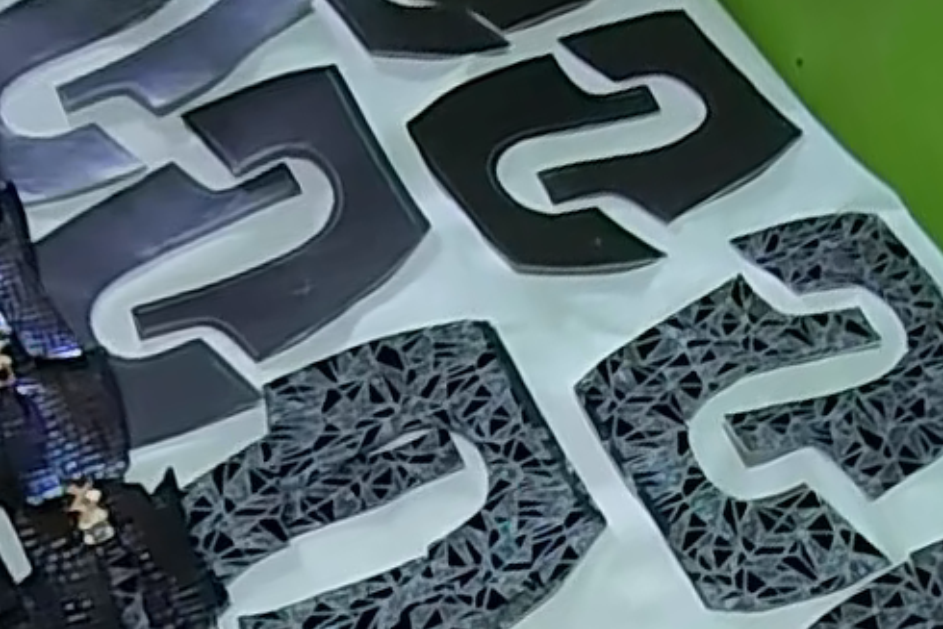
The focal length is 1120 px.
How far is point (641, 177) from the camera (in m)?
0.749
